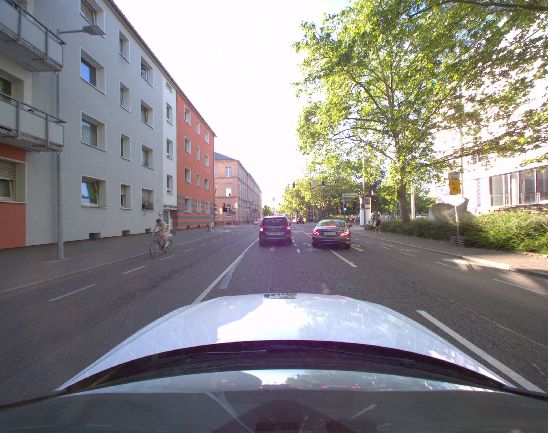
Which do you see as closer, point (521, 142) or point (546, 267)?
point (546, 267)

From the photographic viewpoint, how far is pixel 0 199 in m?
6.49

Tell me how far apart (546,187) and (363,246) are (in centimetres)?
2397

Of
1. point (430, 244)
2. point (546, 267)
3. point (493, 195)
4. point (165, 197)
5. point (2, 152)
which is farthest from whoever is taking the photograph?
point (493, 195)

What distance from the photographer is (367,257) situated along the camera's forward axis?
25.2 feet

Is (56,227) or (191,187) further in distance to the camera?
(191,187)

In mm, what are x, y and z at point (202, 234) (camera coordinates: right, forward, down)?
(-7115, 19218, 1785)

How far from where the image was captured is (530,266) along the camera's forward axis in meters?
5.83

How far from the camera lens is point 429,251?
30.5 feet

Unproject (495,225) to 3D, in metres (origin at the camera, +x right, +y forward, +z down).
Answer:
(8.96, 8.45, 0.40)

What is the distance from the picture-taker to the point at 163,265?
276 inches

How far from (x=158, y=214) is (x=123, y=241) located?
325 centimetres

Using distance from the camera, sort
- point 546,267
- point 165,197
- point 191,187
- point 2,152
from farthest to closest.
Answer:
1. point 191,187
2. point 165,197
3. point 2,152
4. point 546,267

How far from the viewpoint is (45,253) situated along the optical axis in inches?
297

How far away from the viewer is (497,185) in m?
21.3

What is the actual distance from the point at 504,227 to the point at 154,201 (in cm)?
1832

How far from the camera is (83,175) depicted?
8.90 meters

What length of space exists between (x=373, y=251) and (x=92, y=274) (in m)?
10.4

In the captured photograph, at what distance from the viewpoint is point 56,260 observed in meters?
7.66

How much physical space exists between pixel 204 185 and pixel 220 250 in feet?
49.5

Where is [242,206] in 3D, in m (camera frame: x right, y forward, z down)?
(-8.35, 48.91, -2.19)

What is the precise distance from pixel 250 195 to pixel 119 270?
177ft

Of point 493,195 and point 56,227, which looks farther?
point 493,195
